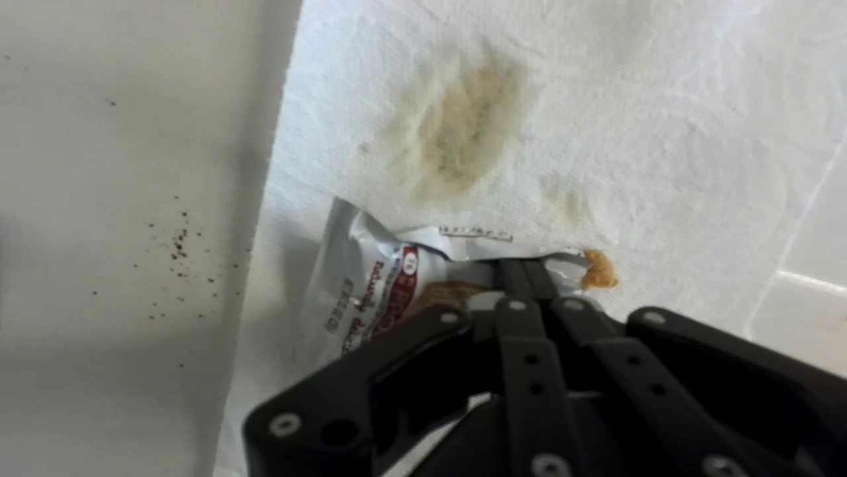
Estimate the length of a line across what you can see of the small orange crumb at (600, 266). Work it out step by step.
True size ≈ 1.3 cm
Opposite edges: (600, 250), (600, 288)
Size in pixels = 288 - 250 = 38 px
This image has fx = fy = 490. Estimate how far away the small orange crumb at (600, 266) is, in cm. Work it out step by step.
Distance from the camera = focal length · true size / size in pixels = 490 · 1.3 / 38 = 16.8 cm
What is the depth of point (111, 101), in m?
0.147
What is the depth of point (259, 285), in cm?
16.4
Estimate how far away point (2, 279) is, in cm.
15.8
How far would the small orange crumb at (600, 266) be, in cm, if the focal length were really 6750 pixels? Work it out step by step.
Distance from the camera = focal length · true size / size in pixels = 6750 · 1.3 / 38 = 230.9 cm
